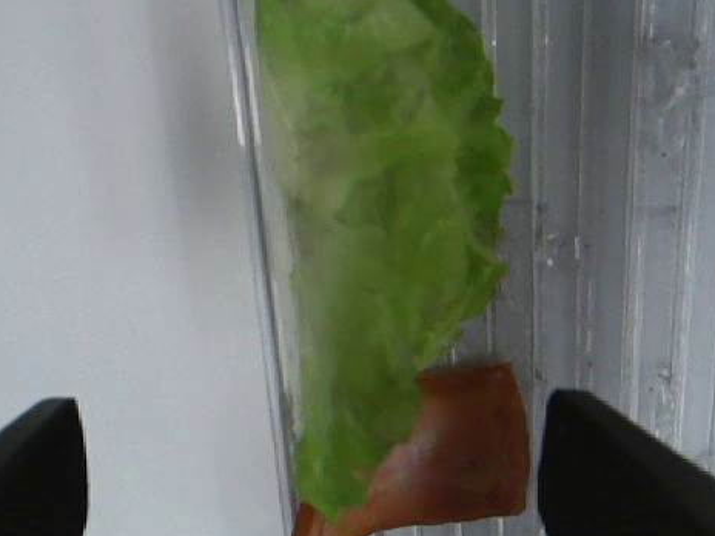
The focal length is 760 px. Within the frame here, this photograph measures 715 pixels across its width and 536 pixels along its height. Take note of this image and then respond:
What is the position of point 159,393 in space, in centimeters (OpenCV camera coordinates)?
(-5.3, 3.4, 20.4)

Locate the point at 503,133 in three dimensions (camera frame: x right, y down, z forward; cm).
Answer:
(3.3, -3.1, 17.4)

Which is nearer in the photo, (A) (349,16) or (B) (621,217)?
(A) (349,16)

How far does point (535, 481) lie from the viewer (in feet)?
0.693

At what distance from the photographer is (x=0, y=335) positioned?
19.9 centimetres

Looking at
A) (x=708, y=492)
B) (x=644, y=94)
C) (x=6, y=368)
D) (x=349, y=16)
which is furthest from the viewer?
(x=6, y=368)

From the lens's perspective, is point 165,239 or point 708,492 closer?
point 708,492

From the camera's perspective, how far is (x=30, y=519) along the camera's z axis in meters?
0.097

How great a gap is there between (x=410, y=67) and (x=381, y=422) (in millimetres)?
57

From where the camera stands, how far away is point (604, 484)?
10.2cm

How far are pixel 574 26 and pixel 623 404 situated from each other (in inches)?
3.76

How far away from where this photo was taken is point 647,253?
0.188 m

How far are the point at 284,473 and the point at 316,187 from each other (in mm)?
114

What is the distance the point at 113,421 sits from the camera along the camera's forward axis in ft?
0.678

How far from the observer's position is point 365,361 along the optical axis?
124mm

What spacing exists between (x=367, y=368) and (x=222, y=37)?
0.090 meters

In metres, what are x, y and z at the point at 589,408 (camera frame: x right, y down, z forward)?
(0.033, 0.020, 0.112)

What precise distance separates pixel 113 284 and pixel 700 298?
5.74 inches

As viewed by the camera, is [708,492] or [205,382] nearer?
[708,492]

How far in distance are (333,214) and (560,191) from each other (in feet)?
0.268

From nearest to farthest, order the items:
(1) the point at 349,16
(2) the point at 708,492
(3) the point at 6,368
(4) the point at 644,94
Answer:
(2) the point at 708,492 < (1) the point at 349,16 < (4) the point at 644,94 < (3) the point at 6,368

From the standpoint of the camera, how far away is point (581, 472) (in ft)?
0.356

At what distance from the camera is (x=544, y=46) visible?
173 mm
